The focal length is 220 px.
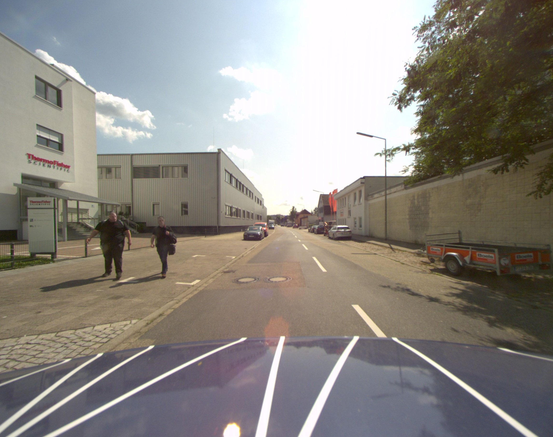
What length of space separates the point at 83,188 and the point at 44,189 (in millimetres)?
4662

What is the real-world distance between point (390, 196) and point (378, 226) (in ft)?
11.4

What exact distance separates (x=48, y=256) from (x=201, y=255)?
561 cm

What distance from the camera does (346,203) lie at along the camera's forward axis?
30721 mm

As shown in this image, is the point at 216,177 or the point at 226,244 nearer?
the point at 226,244

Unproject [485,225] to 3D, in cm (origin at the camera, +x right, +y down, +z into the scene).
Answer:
(886, 33, 899)

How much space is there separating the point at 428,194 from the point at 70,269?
56.8 feet

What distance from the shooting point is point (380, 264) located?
9201mm

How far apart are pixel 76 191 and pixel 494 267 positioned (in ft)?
93.7

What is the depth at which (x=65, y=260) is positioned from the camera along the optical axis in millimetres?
9576

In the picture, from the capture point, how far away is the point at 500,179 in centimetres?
835

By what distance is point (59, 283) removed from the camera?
6102 millimetres

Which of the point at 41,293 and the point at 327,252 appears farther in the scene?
the point at 327,252

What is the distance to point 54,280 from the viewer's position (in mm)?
6460

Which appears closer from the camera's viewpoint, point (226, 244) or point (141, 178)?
point (226, 244)

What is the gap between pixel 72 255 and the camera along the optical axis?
10689 mm

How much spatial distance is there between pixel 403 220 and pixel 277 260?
1105 centimetres

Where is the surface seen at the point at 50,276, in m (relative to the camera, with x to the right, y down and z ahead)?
(-6.92, 1.80, 6.84)

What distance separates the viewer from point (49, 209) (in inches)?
338

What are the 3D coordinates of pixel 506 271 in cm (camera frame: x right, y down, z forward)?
(574, 134, 520)

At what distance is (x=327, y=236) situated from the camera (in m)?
26.8

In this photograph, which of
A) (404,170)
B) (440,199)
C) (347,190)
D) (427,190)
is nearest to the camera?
(440,199)

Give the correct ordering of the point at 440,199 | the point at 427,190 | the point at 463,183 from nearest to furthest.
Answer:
1. the point at 463,183
2. the point at 440,199
3. the point at 427,190
